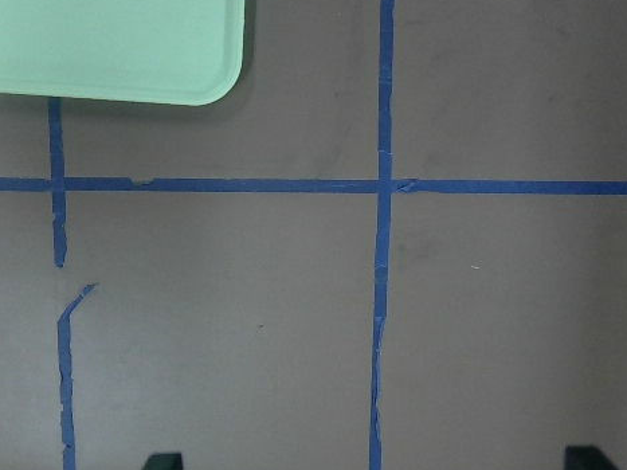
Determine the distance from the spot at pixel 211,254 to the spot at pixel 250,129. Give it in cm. 9.6
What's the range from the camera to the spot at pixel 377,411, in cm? 47.8
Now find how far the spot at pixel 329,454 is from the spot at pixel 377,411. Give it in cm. 5.0
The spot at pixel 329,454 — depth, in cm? 48.0
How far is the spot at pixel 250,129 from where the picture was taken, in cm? 45.5
